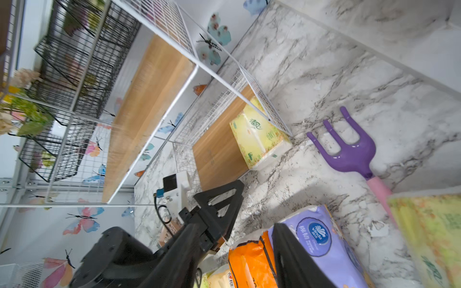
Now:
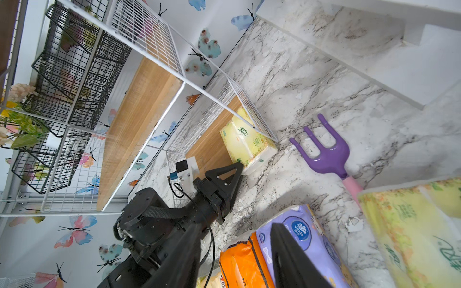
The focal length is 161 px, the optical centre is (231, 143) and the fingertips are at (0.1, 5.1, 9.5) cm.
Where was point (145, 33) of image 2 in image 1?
[153, 11]
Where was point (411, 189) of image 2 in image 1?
[458, 195]
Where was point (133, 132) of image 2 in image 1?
[139, 122]
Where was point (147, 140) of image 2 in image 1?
[154, 130]
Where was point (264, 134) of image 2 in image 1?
[278, 127]
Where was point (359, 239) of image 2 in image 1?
[383, 245]
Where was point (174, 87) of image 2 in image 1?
[186, 71]
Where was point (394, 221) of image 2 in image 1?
[439, 232]
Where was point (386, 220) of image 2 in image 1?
[428, 230]
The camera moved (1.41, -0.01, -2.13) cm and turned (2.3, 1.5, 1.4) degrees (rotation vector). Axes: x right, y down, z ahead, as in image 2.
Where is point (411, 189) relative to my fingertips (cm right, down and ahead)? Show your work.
Match in image 1: (458, 195)
Lens distortion: small
Corrected for the turn = (458, 195) rotated by (-2.3, -1.5, -1.4) degrees = (450, 195)
Disparity in x = 450 − 411 = 39 px
Pixels from centre = 450 − 231 = 219 px
Depth = (focal length × move right − pixels from centre × move ahead) / disparity = (161 × 1.41 − 219 × (-2.13)) / 39 = (227.01 − (-466.47)) / 39 = 693.48 / 39 = 17.8 cm
Right of the camera ≈ 19.9 cm
Down from the camera ≈ 4.7 cm
Offset = (right, down, depth) − fingertips = (19.9, 4.7, 17.8) − (0.1, 5.1, 9.5) = (19.8, -0.4, 8.3) cm
If I closed now, would that point be between the fingertips? no
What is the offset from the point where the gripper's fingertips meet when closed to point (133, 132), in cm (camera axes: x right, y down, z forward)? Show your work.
Match in image 1: (139, 122)
Lens distortion: small
Corrected for the turn = (139, 122) rotated by (-2.3, -1.5, -1.4) degrees = (133, 131)
Disparity in y = 131 − 132 = -1 px, too small to triangulate
Estimated depth ≈ 25.1 cm
Right of the camera ≈ -15.3 cm
Down from the camera ≈ -1.5 cm
Offset = (right, down, depth) − fingertips = (-15.3, -1.5, 25.1) − (0.1, 5.1, 9.5) = (-15.4, -6.6, 15.6) cm
If I closed now, would that point be between the fingertips? no
